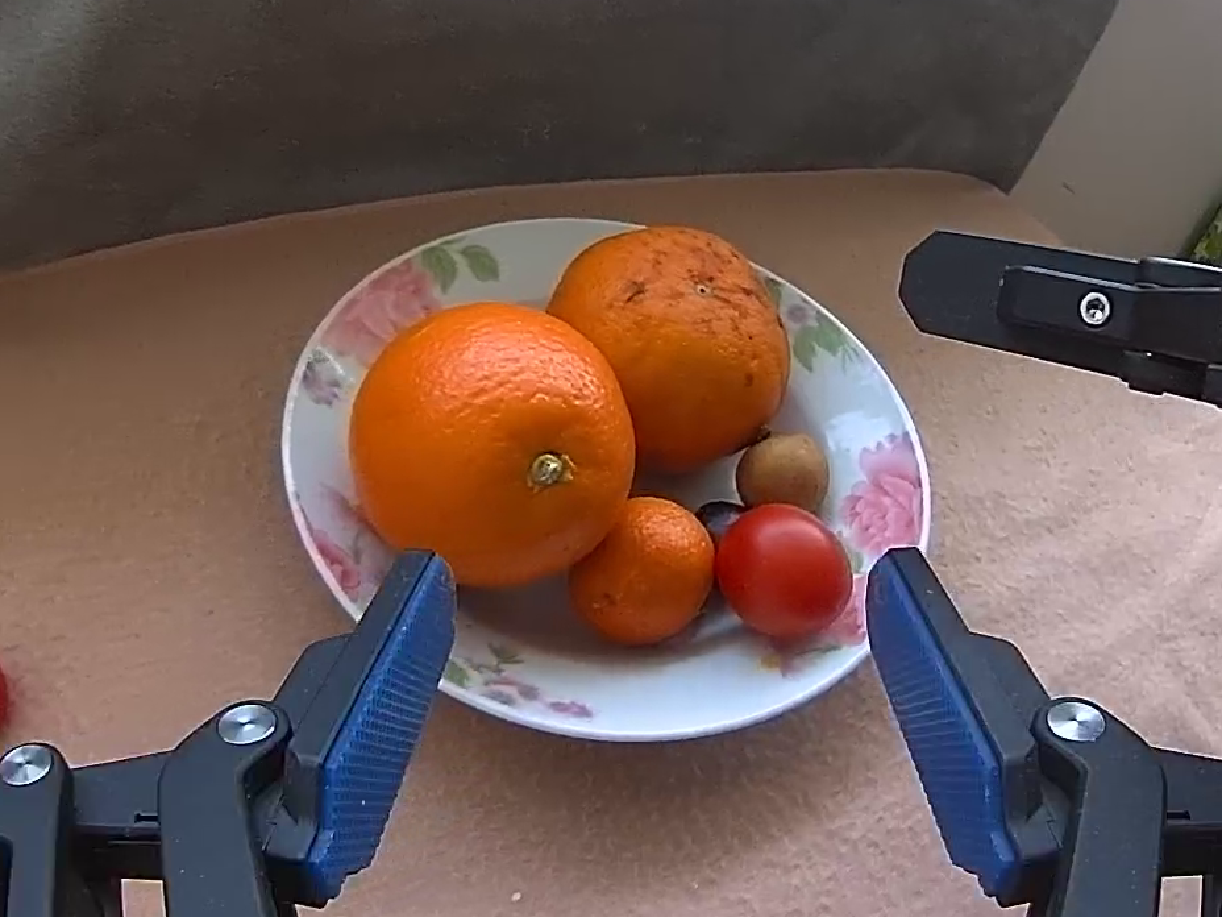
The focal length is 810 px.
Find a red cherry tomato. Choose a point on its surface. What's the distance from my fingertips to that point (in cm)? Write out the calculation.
Where the fingertips would meet: at (659, 563), depth ~ 13.1 cm
Red cherry tomato: at (782, 568), depth ~ 18.0 cm
Ahead = object depth - fingertip depth = 18.0 - 13.1 = 4.9 cm
Right of the fingertips ~ 2.8 cm
Down from the fingertips ~ 1.5 cm
Distance = sqrt(ahead**2 + right**2 + down**2) = sqrt(4.9**2 + 2.8**2 + 1.5**2) = 5.8 cm
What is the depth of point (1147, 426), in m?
0.319
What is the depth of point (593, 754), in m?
0.177
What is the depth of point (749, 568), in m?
0.183
